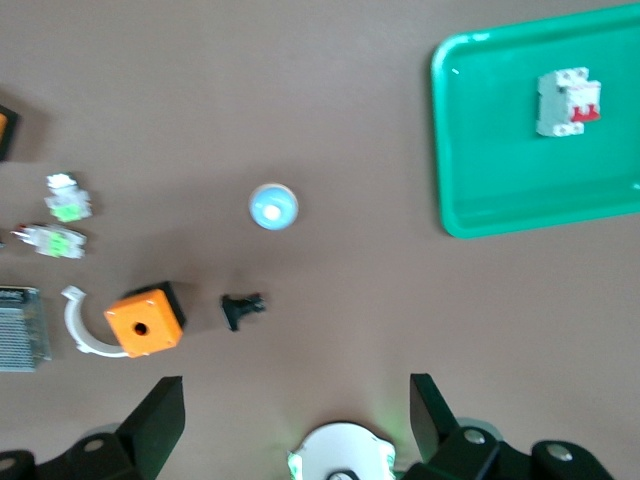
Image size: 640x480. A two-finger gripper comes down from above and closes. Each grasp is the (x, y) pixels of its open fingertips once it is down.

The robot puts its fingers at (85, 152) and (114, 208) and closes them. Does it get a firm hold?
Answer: No

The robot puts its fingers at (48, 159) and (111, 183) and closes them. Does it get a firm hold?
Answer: No

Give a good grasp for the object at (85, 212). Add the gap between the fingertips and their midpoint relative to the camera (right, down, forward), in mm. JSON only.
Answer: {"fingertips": [[56, 169], [85, 221]], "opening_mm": 77, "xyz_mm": [-348, -63, 532]}

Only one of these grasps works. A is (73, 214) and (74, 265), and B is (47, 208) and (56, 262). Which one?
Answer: B

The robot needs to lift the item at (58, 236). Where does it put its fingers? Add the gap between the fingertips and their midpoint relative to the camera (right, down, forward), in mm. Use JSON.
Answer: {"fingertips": [[55, 213], [58, 260]], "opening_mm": 73, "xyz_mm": [-381, -6, 551]}

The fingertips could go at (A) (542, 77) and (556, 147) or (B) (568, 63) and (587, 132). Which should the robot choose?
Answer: B

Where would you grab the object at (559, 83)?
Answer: [[561, 139], [578, 64]]

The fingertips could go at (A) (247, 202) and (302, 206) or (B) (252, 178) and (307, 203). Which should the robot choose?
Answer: A

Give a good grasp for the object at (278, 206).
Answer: [[247, 194], [302, 215]]

